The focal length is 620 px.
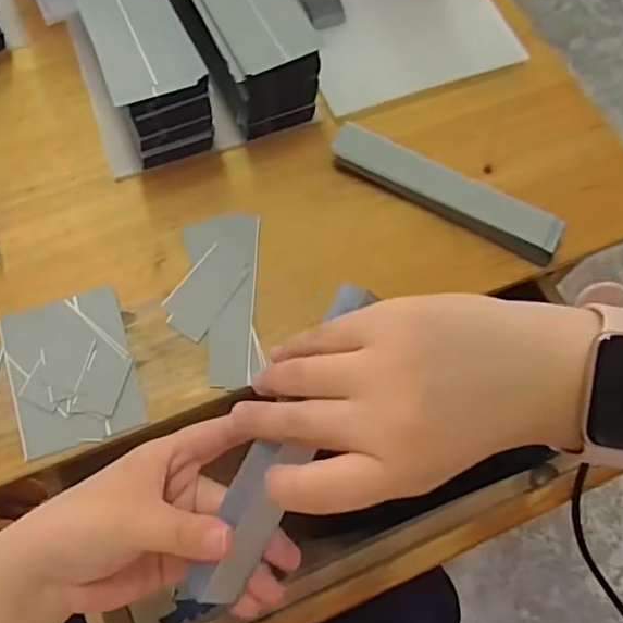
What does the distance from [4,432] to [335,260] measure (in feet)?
0.79

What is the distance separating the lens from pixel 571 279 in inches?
52.71

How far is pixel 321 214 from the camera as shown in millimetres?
438

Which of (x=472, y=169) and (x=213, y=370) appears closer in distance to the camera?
(x=213, y=370)

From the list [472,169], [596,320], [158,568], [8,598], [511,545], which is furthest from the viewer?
[511,545]

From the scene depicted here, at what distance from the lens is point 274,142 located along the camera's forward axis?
0.46 m

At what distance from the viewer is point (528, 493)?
46.2cm

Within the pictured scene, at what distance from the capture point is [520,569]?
3.664ft

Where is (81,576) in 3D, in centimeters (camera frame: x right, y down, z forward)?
(-10.7, 12.3, 27.8)

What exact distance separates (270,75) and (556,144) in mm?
218

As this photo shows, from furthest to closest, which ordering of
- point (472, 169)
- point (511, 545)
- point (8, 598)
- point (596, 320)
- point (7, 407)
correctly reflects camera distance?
point (511, 545) > point (472, 169) > point (7, 407) > point (8, 598) > point (596, 320)

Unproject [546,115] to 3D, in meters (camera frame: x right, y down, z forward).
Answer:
(0.169, -0.144, 0.486)

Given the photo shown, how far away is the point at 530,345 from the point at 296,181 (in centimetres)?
25.0

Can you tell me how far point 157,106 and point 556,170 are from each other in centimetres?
28.3

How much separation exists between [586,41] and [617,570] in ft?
3.99

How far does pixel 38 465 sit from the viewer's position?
1.176 feet

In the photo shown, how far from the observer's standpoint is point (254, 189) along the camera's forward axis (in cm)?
44.0

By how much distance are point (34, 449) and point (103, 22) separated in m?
0.27

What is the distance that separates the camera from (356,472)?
22.9cm

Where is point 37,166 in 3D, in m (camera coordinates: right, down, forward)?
(-0.200, -0.105, 0.434)

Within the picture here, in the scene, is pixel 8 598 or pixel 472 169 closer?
pixel 8 598

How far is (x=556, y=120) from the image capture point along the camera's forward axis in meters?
0.48

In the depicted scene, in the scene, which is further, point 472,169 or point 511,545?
point 511,545
